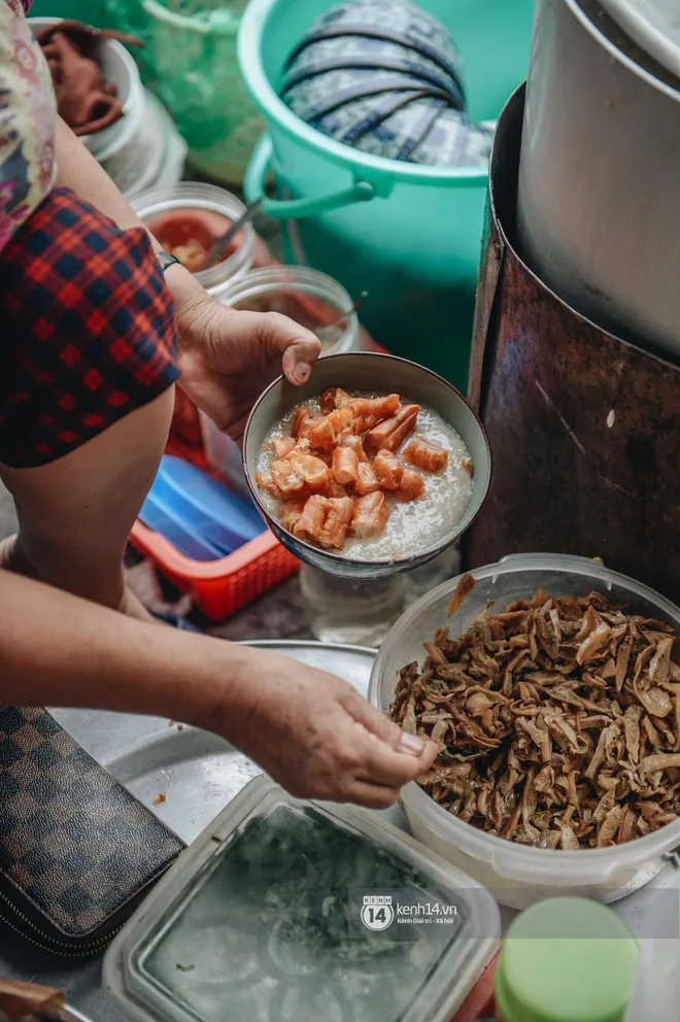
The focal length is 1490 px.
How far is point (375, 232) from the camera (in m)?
1.14
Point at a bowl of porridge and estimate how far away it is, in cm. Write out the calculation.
Position in the image: (367, 464)
Edge pixels: (243, 453), (488, 474)
Size in the image = √((488 − 243)² + (474 − 453)²) = 246 px
True size ≈ 15.0 cm
Depth = focal length × true size / size in the image = 1490 × 15.0 / 246 = 90.9 cm
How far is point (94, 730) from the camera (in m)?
0.92
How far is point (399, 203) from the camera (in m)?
1.10
